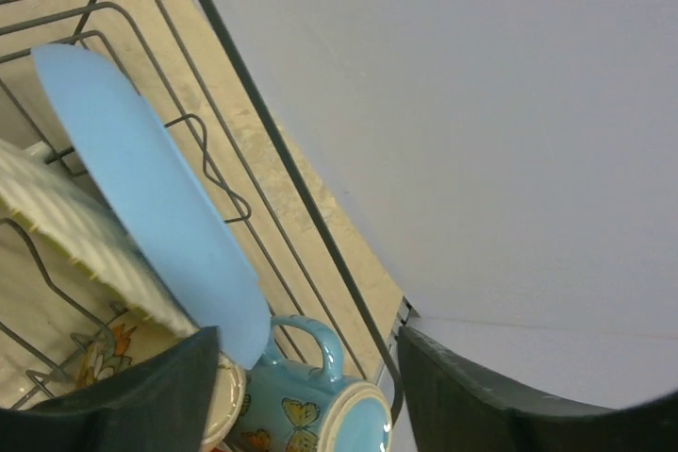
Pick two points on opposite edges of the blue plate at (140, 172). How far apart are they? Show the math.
Physical span ≈ 15.9 cm
Edge pixels: (60, 45), (258, 358)
Apparent span = √((258 - 60)² + (358 - 45)²) = 370 px
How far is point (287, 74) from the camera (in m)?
0.40
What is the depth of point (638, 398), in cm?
43.2
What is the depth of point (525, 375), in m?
0.51
